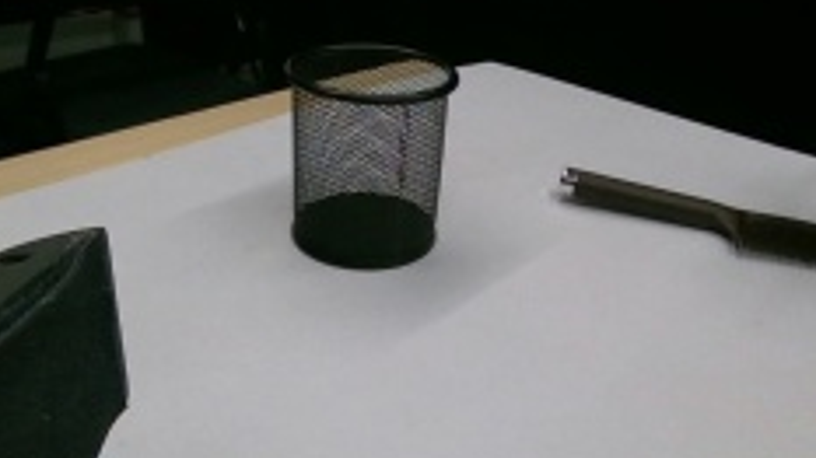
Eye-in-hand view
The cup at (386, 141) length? 12.6 cm
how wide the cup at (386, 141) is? 7.4 cm
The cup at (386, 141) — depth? 37.5 cm
